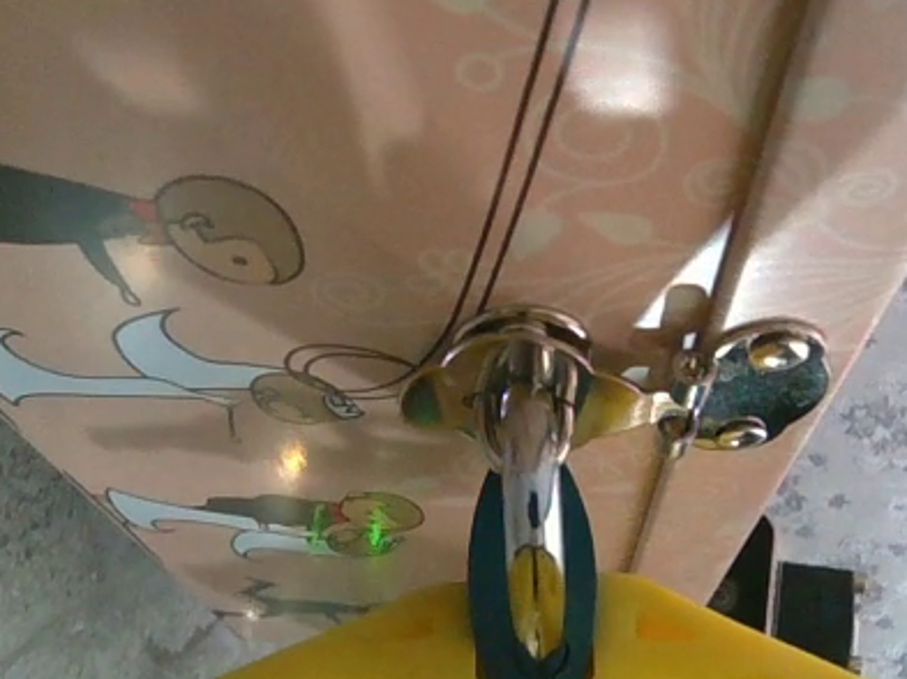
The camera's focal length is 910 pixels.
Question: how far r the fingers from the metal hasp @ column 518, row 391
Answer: 1.1 inches

